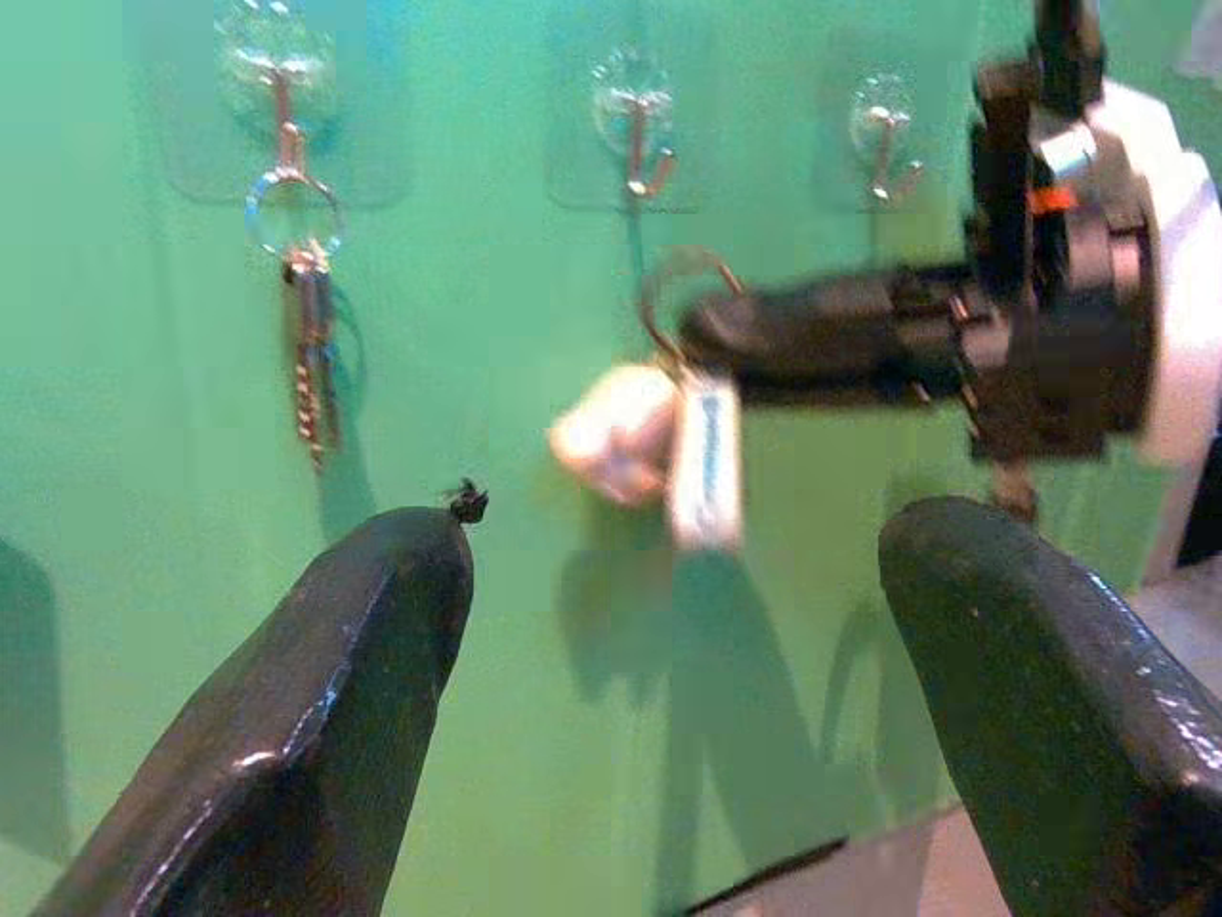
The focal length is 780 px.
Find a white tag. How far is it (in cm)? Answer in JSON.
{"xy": [634, 405], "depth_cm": 21.9}
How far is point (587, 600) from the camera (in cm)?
25.5
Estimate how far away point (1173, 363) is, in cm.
16.3
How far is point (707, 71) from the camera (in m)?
0.223
